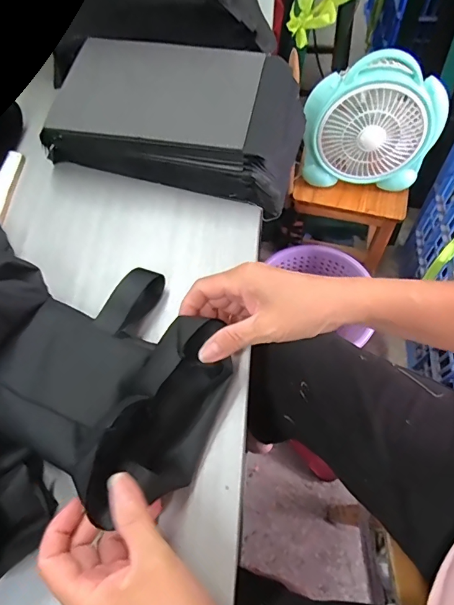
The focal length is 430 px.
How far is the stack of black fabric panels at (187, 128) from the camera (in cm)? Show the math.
Opposite edges: (59, 88), (299, 150)
Physical span ≈ 29.2 cm
Span in the image = sqrt((299 - 59)^2 + (150 - 88)^2) = 248 px
Distance = focal length * physical span / span in the image = 430 * 29.2 / 248 = 50.6 cm
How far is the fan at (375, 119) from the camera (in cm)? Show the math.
Opposite edges: (303, 112), (448, 112)
Physical span ≈ 26.5 cm
Span in the image = 448 - 303 = 145 px
Distance = focal length * physical span / span in the image = 430 * 26.5 / 145 = 78.6 cm
